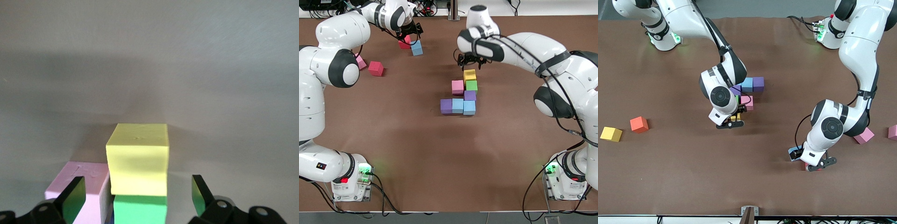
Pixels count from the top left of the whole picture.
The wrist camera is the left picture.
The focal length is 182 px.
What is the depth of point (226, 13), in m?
0.188
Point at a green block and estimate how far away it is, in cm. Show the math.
Pixel: (140, 207)
Edge pixels: (113, 209), (167, 209)
Size in pixels = 167 - 113 = 54 px
Actual size ~ 5.7 cm
Depth = focal length * actual size / size in pixels = 182 * 5.7 / 54 = 19.2 cm
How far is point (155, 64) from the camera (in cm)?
20.7
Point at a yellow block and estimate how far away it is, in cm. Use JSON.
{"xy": [138, 158], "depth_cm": 17.1}
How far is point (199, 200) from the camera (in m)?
0.124
